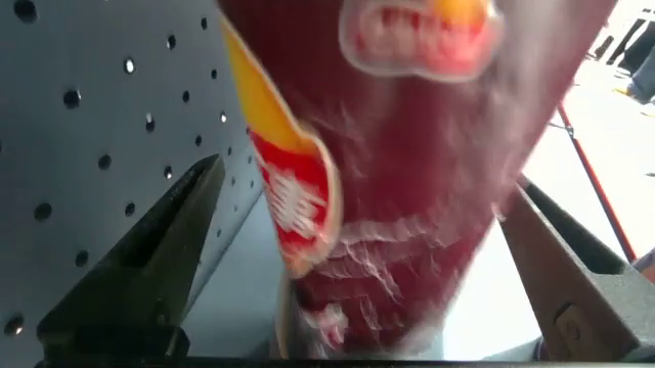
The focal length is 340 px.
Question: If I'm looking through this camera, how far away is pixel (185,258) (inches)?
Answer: 3.8 in

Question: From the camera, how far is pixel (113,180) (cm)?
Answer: 10.9 cm

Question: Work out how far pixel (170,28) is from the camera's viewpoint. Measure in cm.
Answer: 11.9 cm

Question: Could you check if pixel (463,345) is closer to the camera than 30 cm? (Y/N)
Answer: Y

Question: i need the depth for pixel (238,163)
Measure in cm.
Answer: 19.6 cm

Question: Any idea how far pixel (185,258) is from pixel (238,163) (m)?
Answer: 0.107 m

